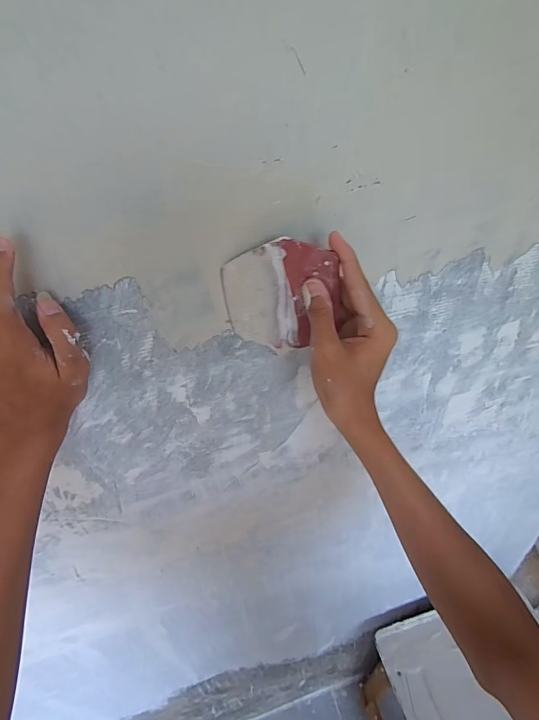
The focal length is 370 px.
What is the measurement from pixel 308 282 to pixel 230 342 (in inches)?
3.73

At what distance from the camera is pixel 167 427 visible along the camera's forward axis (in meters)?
0.380

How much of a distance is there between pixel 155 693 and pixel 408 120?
107.3 centimetres

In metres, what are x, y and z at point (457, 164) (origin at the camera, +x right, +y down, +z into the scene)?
(0.155, -0.161, 0.302)

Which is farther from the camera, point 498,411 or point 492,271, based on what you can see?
point 498,411

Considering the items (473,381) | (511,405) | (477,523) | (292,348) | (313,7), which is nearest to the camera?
(313,7)

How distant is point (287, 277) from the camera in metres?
0.298

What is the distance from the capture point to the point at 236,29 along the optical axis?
0.220 m

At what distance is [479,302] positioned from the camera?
39.3 centimetres

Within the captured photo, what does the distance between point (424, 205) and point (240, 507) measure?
40.7cm

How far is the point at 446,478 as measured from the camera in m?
0.573

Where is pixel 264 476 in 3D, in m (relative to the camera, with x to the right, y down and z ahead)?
(-0.006, 0.144, 0.466)

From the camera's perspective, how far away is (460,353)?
16.89 inches

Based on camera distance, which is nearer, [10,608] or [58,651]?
[10,608]

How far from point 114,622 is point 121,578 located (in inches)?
4.73

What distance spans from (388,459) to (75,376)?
0.257m

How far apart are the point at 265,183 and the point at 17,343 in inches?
8.15

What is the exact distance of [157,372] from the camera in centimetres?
34.0

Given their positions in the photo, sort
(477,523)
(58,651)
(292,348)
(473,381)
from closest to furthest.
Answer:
(292,348), (473,381), (58,651), (477,523)

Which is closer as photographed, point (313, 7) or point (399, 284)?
point (313, 7)

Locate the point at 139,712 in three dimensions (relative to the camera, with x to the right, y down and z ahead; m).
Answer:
(-0.280, 0.757, 0.817)

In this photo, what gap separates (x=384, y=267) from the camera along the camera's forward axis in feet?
1.118

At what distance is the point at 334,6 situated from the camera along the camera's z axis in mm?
226
